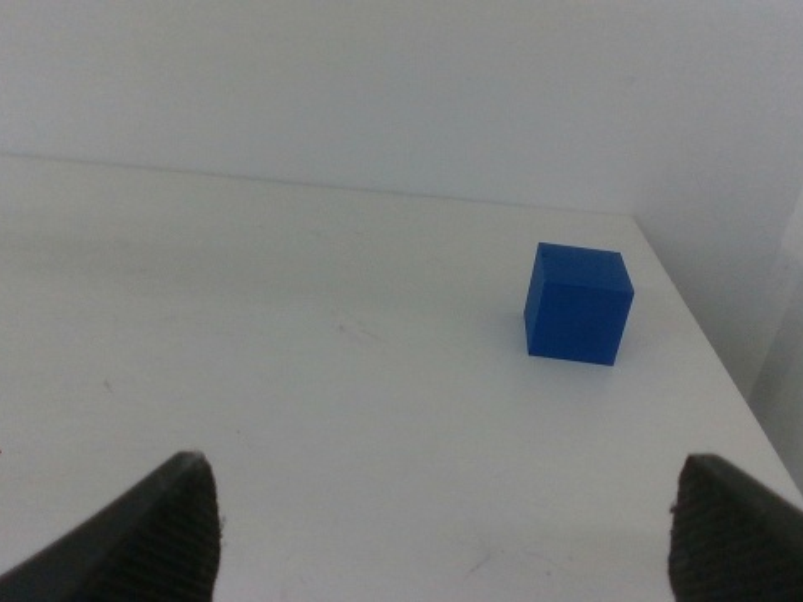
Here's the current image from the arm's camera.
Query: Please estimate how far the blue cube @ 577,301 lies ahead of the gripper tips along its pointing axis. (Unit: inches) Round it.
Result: It's 12 in.
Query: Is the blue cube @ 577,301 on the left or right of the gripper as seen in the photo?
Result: Should be right.
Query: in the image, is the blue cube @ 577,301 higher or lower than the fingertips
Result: The blue cube @ 577,301 is higher in the image.
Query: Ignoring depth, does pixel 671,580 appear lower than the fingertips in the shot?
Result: Yes.
